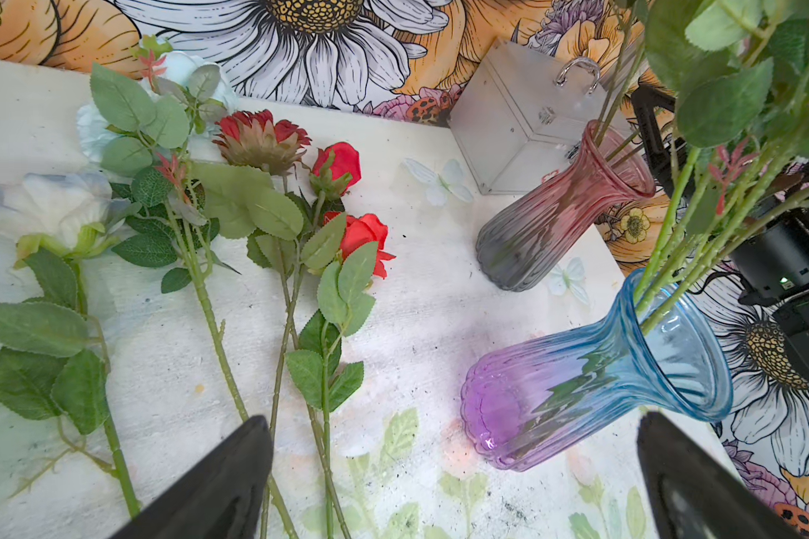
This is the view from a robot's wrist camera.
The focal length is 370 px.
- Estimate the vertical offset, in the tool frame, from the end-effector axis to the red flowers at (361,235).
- down 0.082 meters
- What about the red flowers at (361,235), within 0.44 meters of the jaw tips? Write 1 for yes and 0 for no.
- 1
